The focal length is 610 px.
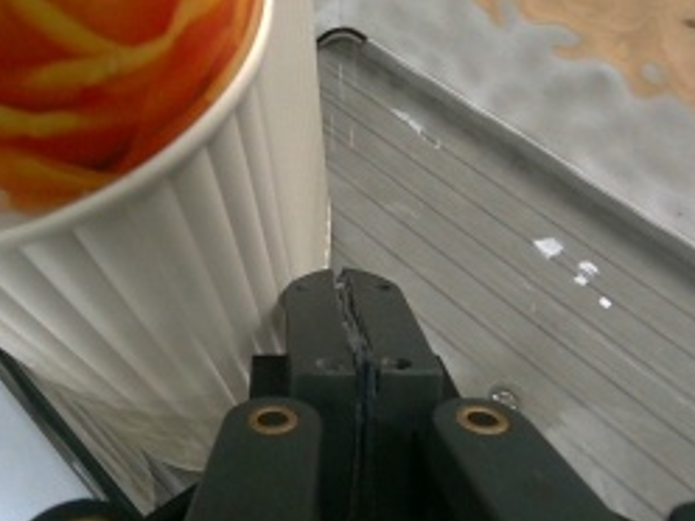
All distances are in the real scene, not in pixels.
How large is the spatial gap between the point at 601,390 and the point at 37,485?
149 mm

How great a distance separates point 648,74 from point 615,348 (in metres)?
0.070

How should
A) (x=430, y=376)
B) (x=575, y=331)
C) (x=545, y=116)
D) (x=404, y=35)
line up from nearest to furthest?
(x=430, y=376) < (x=575, y=331) < (x=545, y=116) < (x=404, y=35)

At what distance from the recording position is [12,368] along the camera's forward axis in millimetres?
164

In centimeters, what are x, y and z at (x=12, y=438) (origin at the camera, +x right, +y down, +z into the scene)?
(-9.1, 4.8, 15.5)

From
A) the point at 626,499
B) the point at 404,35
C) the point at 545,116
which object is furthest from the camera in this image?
the point at 404,35

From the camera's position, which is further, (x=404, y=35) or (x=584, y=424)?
(x=404, y=35)

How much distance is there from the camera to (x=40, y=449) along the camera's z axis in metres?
0.153

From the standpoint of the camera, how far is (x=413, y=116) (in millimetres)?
210

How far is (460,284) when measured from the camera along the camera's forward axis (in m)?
0.179

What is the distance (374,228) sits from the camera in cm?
18.8

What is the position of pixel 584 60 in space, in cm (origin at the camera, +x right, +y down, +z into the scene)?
(6.1, -5.2, 16.9)

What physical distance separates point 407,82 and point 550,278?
8.5 centimetres

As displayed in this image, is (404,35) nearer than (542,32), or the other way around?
(542,32)

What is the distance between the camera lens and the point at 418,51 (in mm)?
213

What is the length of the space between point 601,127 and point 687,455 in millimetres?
89

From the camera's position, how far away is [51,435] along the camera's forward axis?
15.5 cm

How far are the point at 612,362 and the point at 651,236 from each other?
0.042 meters

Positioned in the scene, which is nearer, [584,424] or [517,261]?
[584,424]

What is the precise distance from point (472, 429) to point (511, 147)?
14.9 cm

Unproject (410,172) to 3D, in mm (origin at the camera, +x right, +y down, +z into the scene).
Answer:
(19, -28, 198)

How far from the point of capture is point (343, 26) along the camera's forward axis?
0.229 meters

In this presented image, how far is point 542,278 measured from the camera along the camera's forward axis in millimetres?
180
